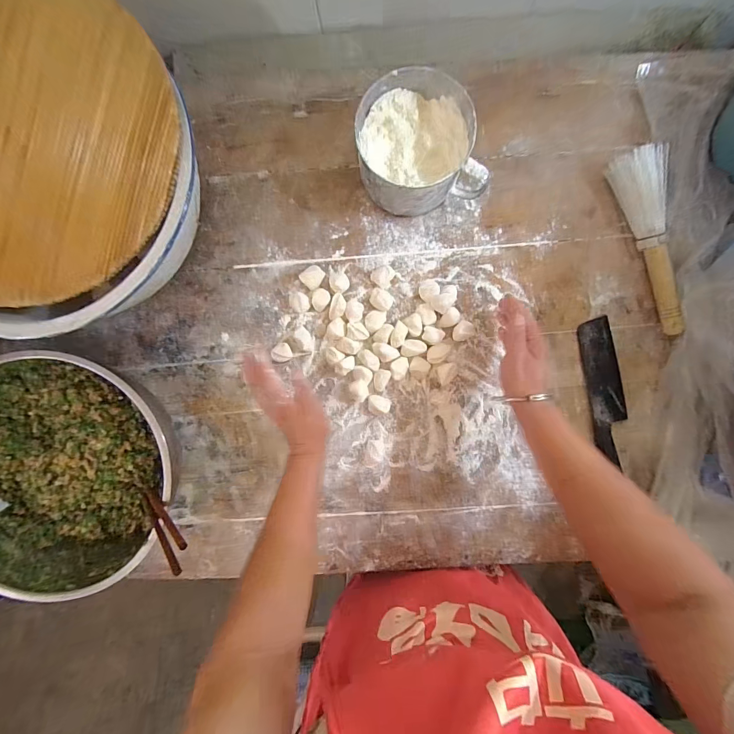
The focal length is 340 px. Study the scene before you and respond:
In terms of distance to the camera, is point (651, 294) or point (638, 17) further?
point (638, 17)

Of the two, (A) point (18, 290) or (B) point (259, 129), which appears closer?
(A) point (18, 290)

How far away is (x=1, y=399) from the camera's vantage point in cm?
46.8

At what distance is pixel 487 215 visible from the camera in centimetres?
50.5

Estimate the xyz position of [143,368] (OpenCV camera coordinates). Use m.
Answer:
(-0.341, 0.002, 0.525)

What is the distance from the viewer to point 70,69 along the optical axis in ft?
1.216

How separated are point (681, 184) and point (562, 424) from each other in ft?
1.345

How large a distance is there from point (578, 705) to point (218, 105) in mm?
735

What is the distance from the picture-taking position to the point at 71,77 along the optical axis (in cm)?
37.1

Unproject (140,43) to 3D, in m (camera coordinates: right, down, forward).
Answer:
(-0.240, -0.343, 0.364)

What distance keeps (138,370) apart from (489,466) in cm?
55.5

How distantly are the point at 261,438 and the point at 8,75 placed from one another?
0.502 metres

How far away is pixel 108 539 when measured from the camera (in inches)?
19.81

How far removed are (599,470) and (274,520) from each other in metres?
0.343

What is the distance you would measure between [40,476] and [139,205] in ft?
1.268

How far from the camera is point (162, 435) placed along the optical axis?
1.408 feet

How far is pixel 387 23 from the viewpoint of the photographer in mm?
533

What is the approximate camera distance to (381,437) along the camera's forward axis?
521mm

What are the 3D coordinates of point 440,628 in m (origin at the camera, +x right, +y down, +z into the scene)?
(0.085, 0.305, 0.402)

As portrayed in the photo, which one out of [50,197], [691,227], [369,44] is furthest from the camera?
[369,44]

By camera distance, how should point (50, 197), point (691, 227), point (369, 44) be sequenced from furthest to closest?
point (369, 44) → point (691, 227) → point (50, 197)

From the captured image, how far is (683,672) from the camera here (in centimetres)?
26.7
